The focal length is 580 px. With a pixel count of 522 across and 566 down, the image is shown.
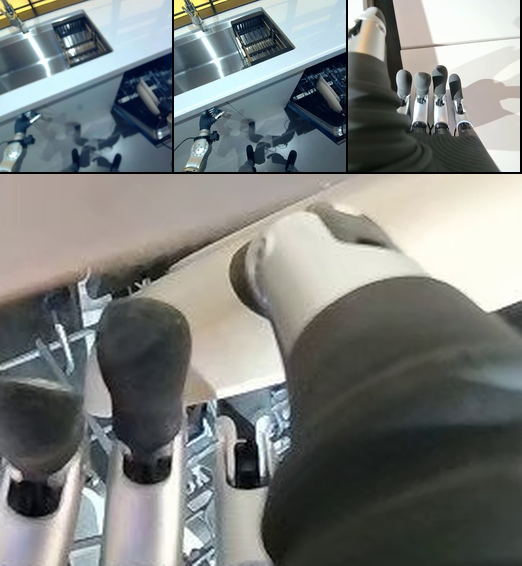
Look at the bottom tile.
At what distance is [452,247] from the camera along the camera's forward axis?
139 mm

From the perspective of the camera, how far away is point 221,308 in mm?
130

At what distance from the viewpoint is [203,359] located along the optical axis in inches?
5.14

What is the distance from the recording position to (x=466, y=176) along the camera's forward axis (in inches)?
5.44

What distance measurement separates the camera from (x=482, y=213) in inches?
5.48

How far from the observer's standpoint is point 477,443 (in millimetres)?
54

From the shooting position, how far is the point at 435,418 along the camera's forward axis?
5.4cm
